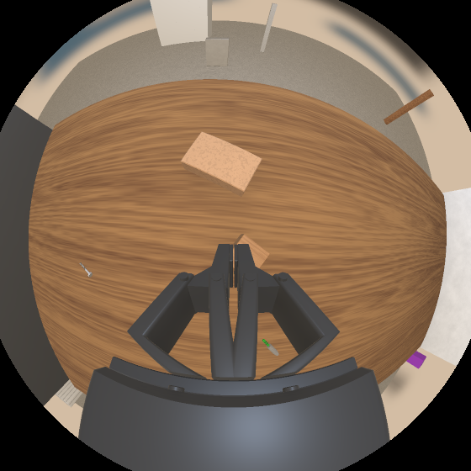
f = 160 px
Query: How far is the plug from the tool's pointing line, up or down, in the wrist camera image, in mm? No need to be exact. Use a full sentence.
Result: In the end effector frame, the vertical misalignment between the approach axis and the plug is 137 mm down.
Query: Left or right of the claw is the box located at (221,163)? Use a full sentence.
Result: To reach the box located at (221,163), the hand has to go left.
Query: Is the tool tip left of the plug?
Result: Yes
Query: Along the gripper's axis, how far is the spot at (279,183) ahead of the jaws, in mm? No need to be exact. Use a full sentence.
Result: The spot at (279,183) lies ahead of the gripper tips, along the gripper axis, by 94 mm.
